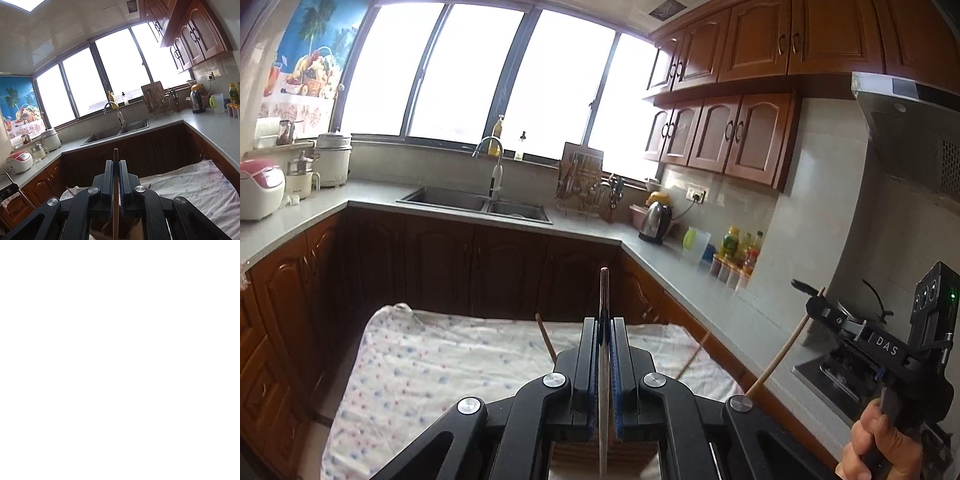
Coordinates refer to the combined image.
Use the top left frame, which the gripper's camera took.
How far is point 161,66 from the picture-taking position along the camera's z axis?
1654mm

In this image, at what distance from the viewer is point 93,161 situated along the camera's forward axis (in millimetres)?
1346

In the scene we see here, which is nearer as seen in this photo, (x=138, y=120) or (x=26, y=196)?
(x=26, y=196)

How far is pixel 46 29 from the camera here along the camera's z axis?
1.059m

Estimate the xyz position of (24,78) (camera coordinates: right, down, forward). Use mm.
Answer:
(-1638, -766, 1761)

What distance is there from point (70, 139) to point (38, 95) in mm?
996

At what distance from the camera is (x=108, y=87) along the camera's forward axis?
1.815m

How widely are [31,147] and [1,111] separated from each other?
0.682 m

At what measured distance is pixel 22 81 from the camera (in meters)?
1.701

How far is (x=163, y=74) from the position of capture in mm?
1665

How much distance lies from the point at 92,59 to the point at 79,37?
0.400m

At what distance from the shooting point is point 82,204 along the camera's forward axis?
6.0cm

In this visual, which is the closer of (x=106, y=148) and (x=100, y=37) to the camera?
(x=106, y=148)

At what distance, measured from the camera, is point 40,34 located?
1.072 metres

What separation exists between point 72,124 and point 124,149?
108.0 centimetres

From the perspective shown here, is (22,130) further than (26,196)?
Yes

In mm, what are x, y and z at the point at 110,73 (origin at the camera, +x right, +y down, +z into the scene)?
(-136, -665, 1786)
